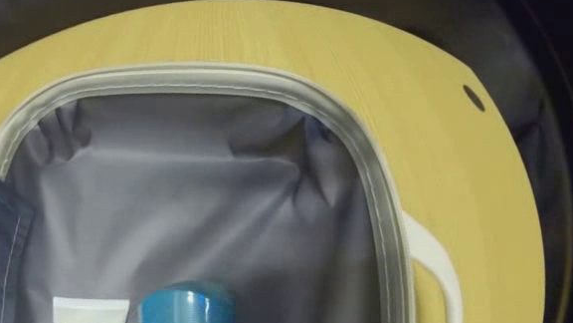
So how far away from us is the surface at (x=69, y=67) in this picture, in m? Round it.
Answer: 0.35
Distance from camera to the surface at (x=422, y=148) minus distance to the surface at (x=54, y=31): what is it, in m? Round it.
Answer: -0.13
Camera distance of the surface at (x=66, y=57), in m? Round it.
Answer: 0.36
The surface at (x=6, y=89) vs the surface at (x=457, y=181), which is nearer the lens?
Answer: surface at (x=457, y=181)
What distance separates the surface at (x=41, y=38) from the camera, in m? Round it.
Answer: 0.37
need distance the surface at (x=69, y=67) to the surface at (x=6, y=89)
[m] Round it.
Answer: 0.11
